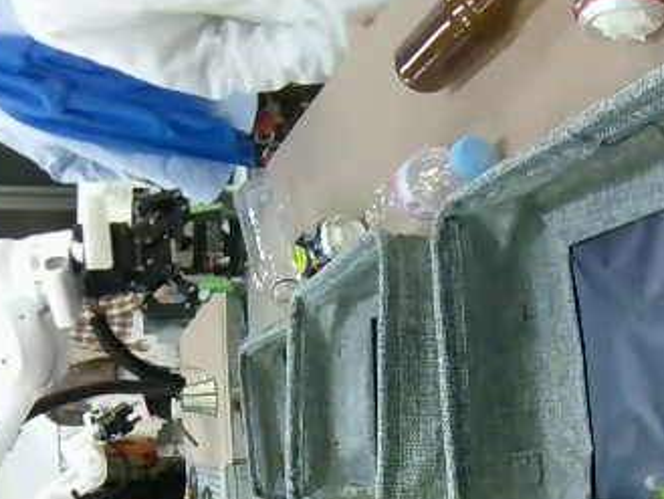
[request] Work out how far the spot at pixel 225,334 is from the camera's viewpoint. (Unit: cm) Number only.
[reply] 256
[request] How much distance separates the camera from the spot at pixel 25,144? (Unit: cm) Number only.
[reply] 135
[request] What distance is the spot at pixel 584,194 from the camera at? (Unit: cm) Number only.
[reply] 41
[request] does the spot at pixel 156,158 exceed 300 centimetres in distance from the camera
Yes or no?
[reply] No.
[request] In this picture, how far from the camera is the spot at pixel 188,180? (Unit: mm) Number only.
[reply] 1445
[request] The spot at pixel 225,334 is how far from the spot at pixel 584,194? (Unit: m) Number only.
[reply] 2.24
